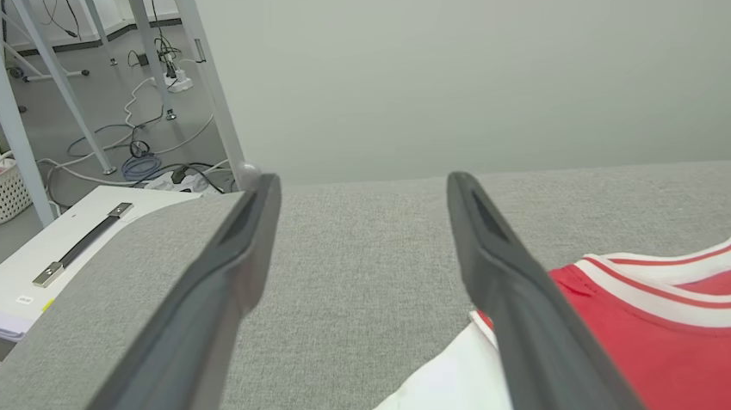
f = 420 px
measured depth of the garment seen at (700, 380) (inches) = 8
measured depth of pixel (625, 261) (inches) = 11
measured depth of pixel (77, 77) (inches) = 83
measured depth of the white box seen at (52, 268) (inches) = 25
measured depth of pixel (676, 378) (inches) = 9
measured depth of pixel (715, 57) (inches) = 20
